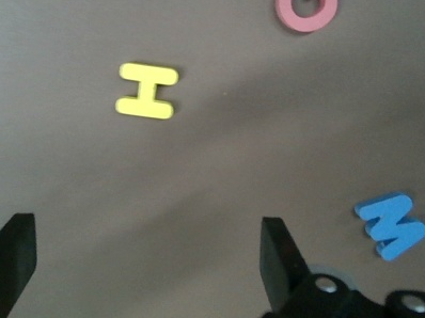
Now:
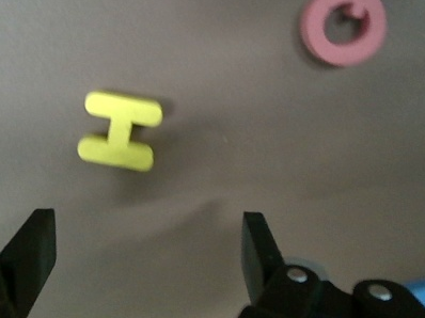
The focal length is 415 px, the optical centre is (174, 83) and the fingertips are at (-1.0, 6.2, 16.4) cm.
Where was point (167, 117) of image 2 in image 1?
[181, 78]
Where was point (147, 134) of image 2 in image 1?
[167, 92]
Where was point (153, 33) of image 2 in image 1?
[167, 17]
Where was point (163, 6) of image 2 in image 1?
out of view
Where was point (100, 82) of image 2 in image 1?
[131, 56]
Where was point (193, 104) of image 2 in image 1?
[200, 67]
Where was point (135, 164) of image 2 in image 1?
[159, 114]
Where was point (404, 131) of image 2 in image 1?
[360, 80]
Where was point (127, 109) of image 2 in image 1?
[151, 74]
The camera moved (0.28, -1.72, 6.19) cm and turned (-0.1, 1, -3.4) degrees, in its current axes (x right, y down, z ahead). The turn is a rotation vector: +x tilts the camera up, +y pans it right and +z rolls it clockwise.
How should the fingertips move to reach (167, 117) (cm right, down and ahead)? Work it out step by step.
Same point in image 1: (181, 78)
Lens distortion: small
With the camera's turn undone = (181, 78) rotated by (0.1, -1, 3.4) degrees = (174, 77)
Parallax in y = 77 - 117 = -40 px
Pixels from centre = 77 - 83 = -6 px
Depth = (focal length · move down - pixels from centre · move ahead) / parallax = (415 · (-1.72) - (-6) · 6.19) / (-40) = (-713.8 - (-37.14)) / (-40) = -676.66 / (-40) = 16.9 cm
Right of the camera = (x - centre x) · depth / focal length = (167 - 174) · 16.9 / 415 = -0.3 cm
Down from the camera = (y - centre y) · depth / focal length = (117 - 83) · 16.9 / 415 = 1.4 cm
Offset = (right, down, depth) - fingertips = (-0.3, 1.4, 16.9) - (-1.0, 6.2, 16.4) = (0.7, -4.8, 0.5) cm
Between the fingers? no
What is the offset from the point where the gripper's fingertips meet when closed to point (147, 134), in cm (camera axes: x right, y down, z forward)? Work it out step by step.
Same point in image 1: (167, 92)
Lens distortion: small
With the camera's turn undone = (167, 92) rotated by (0.1, -1, 3.4) degrees = (159, 91)
Parallax in y = 91 - 134 = -43 px
Pixels from centre = 91 - 83 = 8 px
Depth = (focal length · move down - pixels from centre · move ahead) / parallax = (415 · (-1.72) - 8 · 6.19) / (-43) = (-713.8 - 49.52) / (-43) = -763.32 / (-43) = 17.8 cm
Right of the camera = (x - centre x) · depth / focal length = (147 - 174) · 17.8 / 415 = -1.2 cm
Down from the camera = (y - centre y) · depth / focal length = (134 - 83) · 17.8 / 415 = 2.2 cm
Offset = (right, down, depth) - fingertips = (-1.2, 2.2, 17.8) - (-1.0, 6.2, 16.4) = (-0.2, -4.0, 1.4) cm
Between the fingers? no
